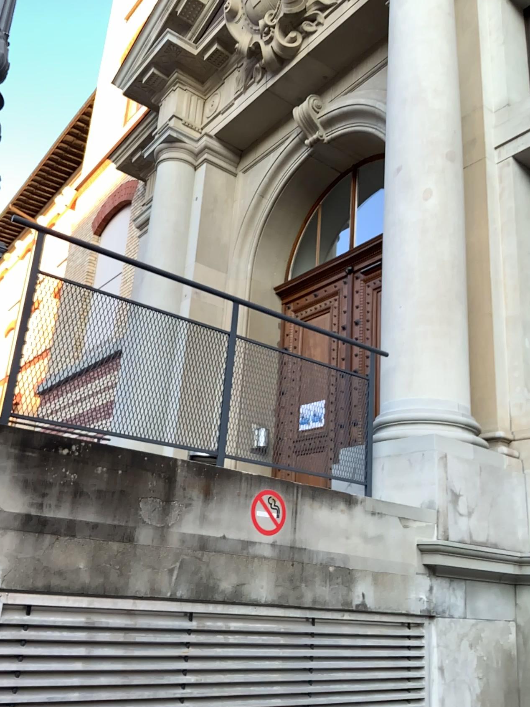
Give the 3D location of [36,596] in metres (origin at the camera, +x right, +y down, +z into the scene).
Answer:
(-0.79, 0.84, 2.32)

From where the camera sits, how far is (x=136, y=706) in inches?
97.3

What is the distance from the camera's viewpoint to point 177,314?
341 cm

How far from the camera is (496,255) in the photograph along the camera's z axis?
16.1ft

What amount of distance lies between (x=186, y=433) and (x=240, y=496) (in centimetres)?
53

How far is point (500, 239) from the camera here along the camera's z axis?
4.96 m

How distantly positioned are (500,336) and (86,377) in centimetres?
295

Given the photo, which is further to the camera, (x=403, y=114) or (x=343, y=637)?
(x=403, y=114)

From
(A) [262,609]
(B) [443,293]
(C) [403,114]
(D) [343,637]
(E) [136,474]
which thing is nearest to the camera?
(E) [136,474]

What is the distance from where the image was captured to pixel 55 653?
2323 mm

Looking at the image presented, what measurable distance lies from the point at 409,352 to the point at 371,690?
203 cm

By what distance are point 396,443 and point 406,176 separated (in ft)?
6.58

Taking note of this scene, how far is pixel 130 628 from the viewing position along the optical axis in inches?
99.3

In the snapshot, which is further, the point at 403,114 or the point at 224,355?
the point at 403,114

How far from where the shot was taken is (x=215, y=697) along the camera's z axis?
2.68 metres

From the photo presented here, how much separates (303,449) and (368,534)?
2.10ft

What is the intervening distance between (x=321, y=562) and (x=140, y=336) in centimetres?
138

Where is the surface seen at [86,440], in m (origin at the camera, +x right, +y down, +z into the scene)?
(-0.67, 0.33, 2.53)

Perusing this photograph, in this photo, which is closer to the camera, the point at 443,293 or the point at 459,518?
the point at 459,518

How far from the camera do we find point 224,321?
3602 mm

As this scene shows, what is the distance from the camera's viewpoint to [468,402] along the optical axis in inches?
171

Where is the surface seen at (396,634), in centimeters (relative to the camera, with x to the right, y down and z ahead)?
(66, 141, 335)

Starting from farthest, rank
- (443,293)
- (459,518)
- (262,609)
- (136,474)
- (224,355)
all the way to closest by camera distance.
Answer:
1. (443,293)
2. (459,518)
3. (224,355)
4. (262,609)
5. (136,474)
